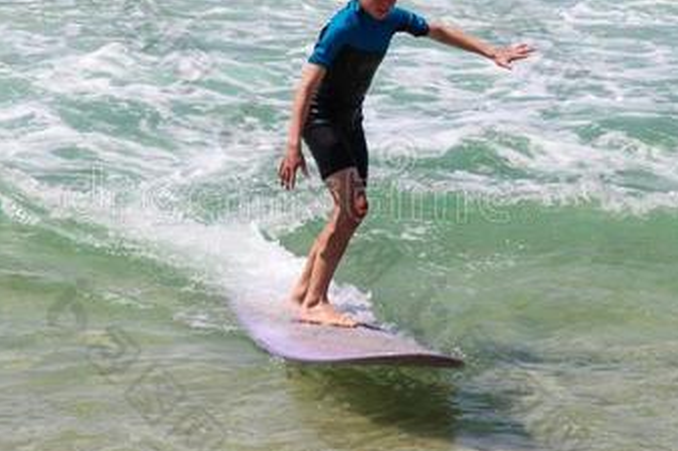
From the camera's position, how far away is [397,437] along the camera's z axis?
13116 mm

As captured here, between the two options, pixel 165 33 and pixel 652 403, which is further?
pixel 165 33

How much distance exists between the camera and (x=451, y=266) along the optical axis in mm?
17573

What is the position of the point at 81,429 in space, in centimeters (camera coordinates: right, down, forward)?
(-96, 76, 1293)

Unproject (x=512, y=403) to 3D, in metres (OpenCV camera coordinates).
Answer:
(0.70, 0.72, 13.97)

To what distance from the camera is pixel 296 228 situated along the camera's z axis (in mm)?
18782

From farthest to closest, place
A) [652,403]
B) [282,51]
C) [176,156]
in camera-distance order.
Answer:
[282,51] > [176,156] > [652,403]

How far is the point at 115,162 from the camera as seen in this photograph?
67.8ft

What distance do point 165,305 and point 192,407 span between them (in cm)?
264

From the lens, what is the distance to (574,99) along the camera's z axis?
79.7ft

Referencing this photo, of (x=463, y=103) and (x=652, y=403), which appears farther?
(x=463, y=103)

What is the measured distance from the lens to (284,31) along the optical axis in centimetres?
2785

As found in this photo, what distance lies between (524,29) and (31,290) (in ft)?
44.5

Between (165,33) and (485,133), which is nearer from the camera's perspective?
(485,133)

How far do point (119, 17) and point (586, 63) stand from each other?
13.0 ft

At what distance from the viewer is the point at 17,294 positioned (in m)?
16.0

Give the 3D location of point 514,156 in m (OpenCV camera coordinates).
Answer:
(1.09, -0.43, 21.49)

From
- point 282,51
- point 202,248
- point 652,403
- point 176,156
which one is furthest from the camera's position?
point 282,51

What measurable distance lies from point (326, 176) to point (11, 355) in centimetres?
160

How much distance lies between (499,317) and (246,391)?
2.51m

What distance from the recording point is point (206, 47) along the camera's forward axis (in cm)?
2644

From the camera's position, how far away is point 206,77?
24699 mm

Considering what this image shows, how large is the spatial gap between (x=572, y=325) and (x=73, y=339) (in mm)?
2422
